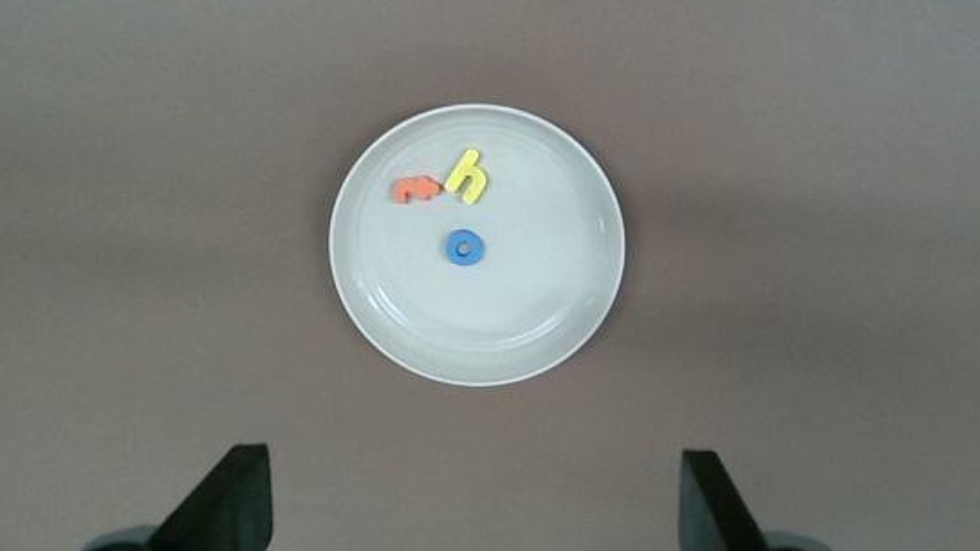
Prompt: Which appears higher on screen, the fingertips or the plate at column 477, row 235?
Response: The plate at column 477, row 235

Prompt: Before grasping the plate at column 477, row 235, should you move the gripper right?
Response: No

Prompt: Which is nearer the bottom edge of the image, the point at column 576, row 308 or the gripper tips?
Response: The gripper tips

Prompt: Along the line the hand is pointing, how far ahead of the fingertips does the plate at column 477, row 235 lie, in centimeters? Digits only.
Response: 32.9

